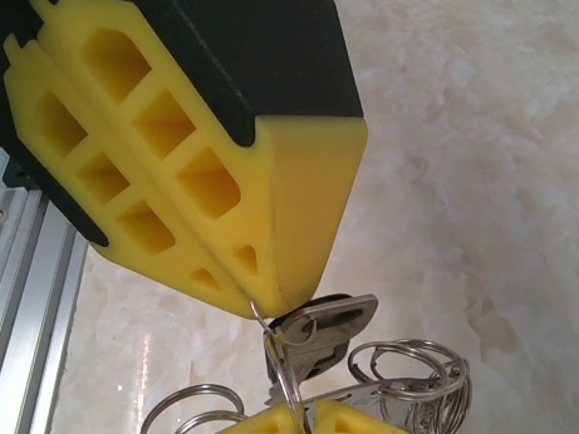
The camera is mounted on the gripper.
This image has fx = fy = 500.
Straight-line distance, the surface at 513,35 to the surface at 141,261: 0.509m.
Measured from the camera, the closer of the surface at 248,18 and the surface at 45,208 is the surface at 248,18.
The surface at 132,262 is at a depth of 0.098m.
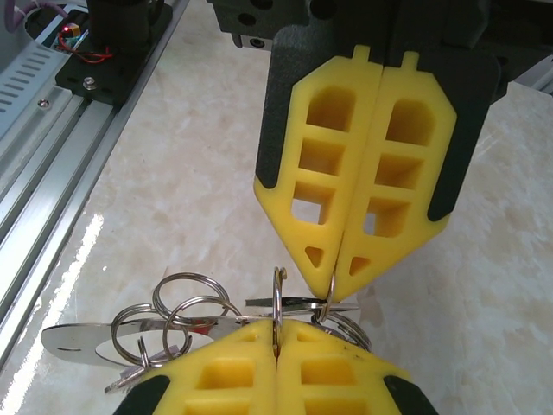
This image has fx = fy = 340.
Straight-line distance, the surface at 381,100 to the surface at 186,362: 0.071m.
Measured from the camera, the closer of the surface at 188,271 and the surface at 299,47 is the surface at 299,47.
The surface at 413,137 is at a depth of 0.086m.
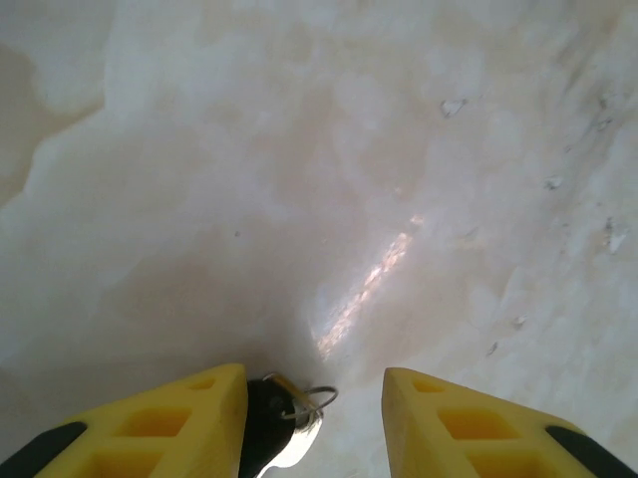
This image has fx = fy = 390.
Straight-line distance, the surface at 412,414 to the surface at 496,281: 0.086m.
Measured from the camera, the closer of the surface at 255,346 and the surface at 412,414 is the surface at 412,414.
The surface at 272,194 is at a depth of 0.109m.
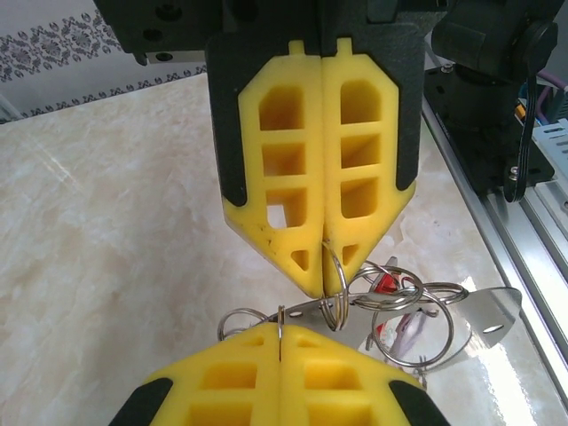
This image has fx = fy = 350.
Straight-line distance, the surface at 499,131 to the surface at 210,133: 0.343m.
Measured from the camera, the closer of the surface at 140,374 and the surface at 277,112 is the surface at 277,112.
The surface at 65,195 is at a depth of 0.472m.
